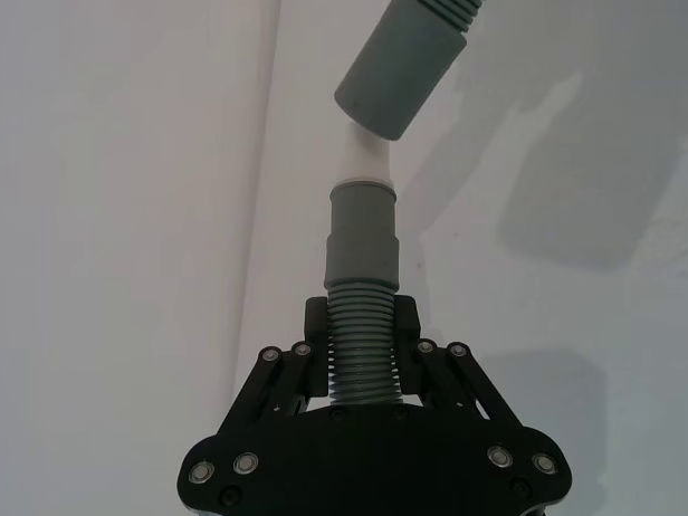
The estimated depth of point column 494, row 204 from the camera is 17 cm.
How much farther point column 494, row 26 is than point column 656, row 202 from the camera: 4 cm.
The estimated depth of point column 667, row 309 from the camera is 13 cm.
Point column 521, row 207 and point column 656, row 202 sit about 4 cm from each other.
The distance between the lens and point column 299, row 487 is 9 cm.
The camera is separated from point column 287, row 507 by 8 cm.
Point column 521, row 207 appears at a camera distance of 16 cm.
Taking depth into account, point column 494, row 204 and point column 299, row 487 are 12 cm apart.
